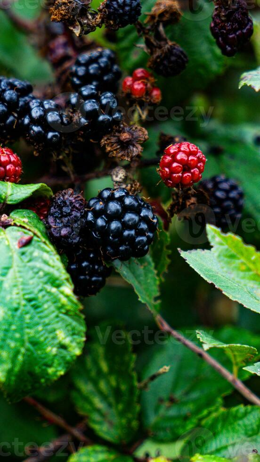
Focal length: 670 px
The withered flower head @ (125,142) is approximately 13 millimetres in width.
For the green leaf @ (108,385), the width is 22 millimetres.
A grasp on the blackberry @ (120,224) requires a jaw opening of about 18 millimetres.
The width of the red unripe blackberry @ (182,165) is 13 millimetres.
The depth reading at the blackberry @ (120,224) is 181 millimetres.
